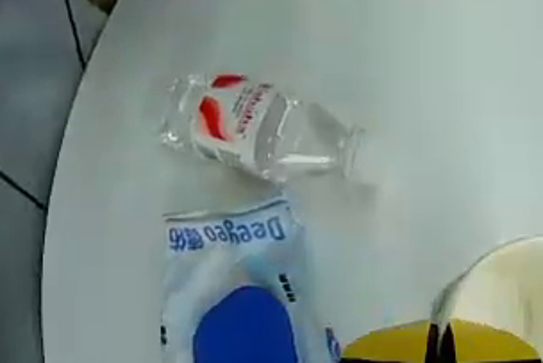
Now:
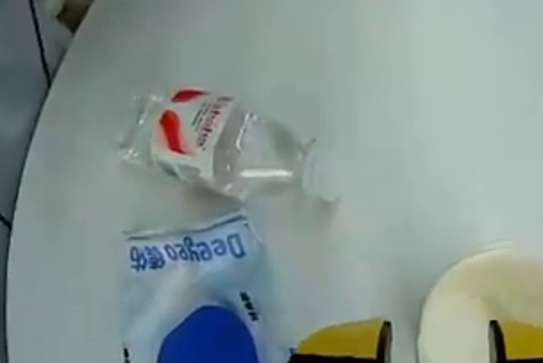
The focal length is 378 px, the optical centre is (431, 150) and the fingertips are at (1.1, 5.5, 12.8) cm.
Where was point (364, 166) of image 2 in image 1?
[406, 151]
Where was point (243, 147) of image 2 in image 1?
[285, 133]
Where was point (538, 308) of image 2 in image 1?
out of view
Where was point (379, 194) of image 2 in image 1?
[421, 179]
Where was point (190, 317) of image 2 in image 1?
[228, 296]
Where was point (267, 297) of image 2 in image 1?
[305, 279]
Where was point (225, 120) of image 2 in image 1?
[267, 107]
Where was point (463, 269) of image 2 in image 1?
[501, 256]
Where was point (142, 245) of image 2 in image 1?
[181, 227]
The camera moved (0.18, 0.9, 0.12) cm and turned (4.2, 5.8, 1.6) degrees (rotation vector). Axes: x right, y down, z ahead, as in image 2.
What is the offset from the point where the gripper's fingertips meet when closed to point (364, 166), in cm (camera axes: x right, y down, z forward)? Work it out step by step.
Match in image 1: (406, 151)
Lens distortion: small
With the camera's turn undone = (406, 151) rotated by (-4.2, -5.8, -1.6) degrees = (367, 180)
Parallax in y = 180 − 166 = 14 px
Pixels from centre = 180 − 150 = 30 px
Depth = (focal length × move down − pixels from centre × move ahead) / parallax = (378 × 0.9 − 30 × 0.12) / 14 = (340.2 − 3.6) / 14 = 336.6 / 14 = 24.0 cm
Right of the camera = (x − centre x) × depth / focal length = (364 − 431) × 24.0 / 378 = -4.3 cm
Down from the camera = (y − centre y) × depth / focal length = (166 − 150) × 24.0 / 378 = 1.0 cm
From the fingertips = (right, down, depth) − fingertips = (-4.3, 1.0, 24.0) − (1.1, 5.5, 12.8) = (-5.4, -4.5, 11.2) cm
Between the fingers? no
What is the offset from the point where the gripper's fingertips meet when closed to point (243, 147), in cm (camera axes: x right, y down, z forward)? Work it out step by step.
Match in image 1: (285, 133)
Lens distortion: large, but it mostly cancels out here
With the camera's turn undone = (285, 133) rotated by (-4.2, -5.8, -1.6) degrees = (239, 165)
Parallax in y = 165 − 147 = 18 px
Pixels from centre = 165 − 150 = 15 px
Depth = (focal length × move down − pixels from centre × move ahead) / parallax = (378 × 0.9 − 15 × 0.12) / 18 = (340.2 − 1.8) / 18 = 338.4 / 18 = 18.8 cm
Right of the camera ≈ -10.2 cm
Down from the camera ≈ -0.2 cm
From the fingertips = (right, down, depth) − fingertips = (-10.2, -0.2, 18.8) − (1.1, 5.5, 12.8) = (-11.3, -5.7, 6.0) cm
Between the fingers? no
